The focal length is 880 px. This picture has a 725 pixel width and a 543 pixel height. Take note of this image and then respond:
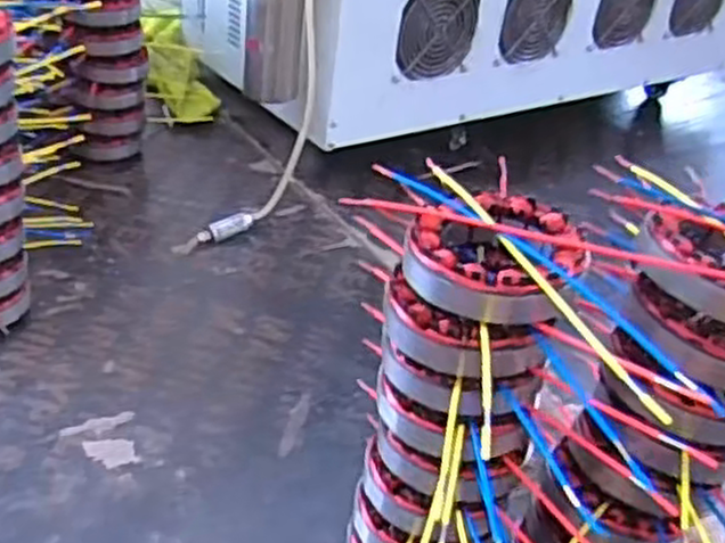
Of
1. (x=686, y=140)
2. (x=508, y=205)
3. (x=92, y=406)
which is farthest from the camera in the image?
(x=686, y=140)

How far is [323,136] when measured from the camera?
3.268 feet

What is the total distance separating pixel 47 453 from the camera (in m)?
0.618

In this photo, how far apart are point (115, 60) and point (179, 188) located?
15.5cm

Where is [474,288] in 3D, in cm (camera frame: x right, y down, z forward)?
(5.1, 0.8, 41.4)

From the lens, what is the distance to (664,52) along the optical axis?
4.284ft

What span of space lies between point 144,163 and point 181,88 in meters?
0.122

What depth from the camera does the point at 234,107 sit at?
45.09 inches

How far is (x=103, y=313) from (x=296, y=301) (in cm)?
17.7

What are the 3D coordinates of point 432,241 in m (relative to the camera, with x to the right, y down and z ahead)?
(0.033, -0.014, 0.430)

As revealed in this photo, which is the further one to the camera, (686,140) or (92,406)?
(686,140)

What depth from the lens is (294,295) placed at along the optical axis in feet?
2.715

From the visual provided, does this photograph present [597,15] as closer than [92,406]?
No

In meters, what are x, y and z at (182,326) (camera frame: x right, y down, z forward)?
(-0.158, 0.048, 0.760)

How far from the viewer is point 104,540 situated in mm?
565

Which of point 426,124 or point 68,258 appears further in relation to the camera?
point 426,124

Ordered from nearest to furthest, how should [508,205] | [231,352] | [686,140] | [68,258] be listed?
[508,205] < [231,352] < [68,258] < [686,140]

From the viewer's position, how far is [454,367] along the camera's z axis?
43.6 cm

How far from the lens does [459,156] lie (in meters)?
1.175

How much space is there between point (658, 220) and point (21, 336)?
51.9cm

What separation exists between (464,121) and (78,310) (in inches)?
22.30

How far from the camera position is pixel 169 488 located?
611mm

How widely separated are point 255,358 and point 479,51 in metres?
0.531
